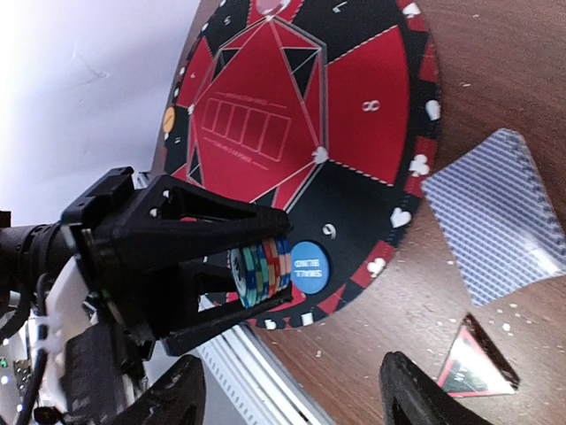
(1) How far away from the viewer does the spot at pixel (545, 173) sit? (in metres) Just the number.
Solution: 0.137
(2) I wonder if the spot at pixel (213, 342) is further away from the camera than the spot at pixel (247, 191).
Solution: yes
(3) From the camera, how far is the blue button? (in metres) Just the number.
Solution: 0.269
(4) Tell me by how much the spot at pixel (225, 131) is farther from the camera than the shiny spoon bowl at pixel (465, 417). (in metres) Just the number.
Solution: not in view
